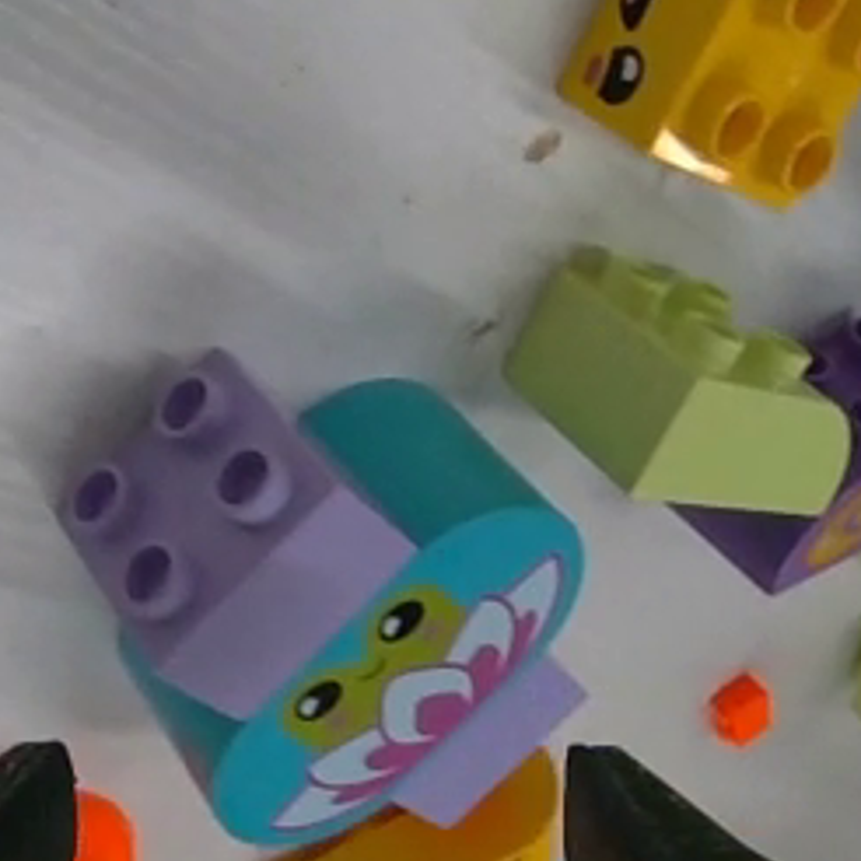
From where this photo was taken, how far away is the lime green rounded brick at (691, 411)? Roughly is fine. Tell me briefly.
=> Its depth is about 181 mm.
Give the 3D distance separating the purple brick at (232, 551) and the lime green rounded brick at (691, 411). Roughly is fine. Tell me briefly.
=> Estimated: 65 mm.
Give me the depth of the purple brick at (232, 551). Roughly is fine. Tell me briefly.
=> The camera is 160 mm from the purple brick at (232, 551).
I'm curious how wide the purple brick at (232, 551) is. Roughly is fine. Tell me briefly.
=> That'd be about 35 mm.
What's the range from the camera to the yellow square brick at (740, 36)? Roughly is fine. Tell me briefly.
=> It's roughly 159 mm from the lens.
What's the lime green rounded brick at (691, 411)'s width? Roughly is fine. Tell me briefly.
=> It's about 26 mm across.
